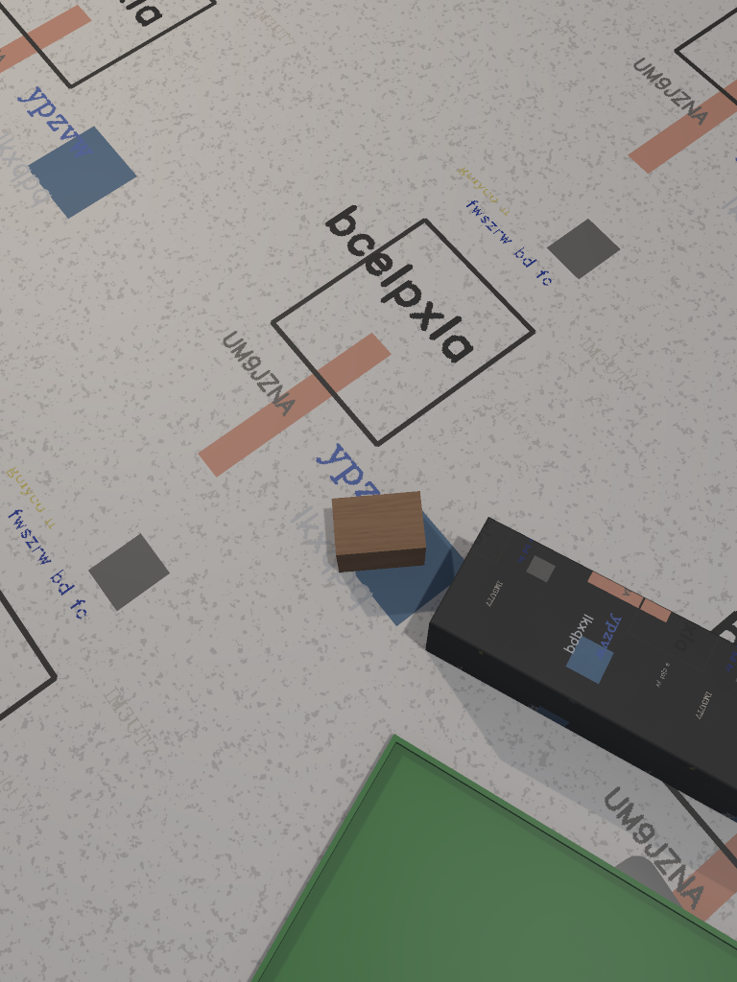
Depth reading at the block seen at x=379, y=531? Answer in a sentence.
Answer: The distance from the camera to the block seen at x=379, y=531 comes out to 55.4 cm.
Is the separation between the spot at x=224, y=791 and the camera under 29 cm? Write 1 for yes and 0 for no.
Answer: 0
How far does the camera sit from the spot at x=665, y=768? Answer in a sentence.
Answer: From the lens, the spot at x=665, y=768 is about 50.5 cm away.
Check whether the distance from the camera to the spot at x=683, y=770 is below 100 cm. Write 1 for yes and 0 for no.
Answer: 1
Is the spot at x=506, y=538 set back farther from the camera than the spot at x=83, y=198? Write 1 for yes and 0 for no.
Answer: 0
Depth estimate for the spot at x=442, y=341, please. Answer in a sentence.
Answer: Measured from the camera, the spot at x=442, y=341 is 63.5 cm away.
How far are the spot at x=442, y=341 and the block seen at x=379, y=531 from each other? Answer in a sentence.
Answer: Measured in 3D, the distance from the spot at x=442, y=341 to the block seen at x=379, y=531 is 14.9 cm.
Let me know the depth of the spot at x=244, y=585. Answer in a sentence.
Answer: Measured from the camera, the spot at x=244, y=585 is 58.0 cm away.
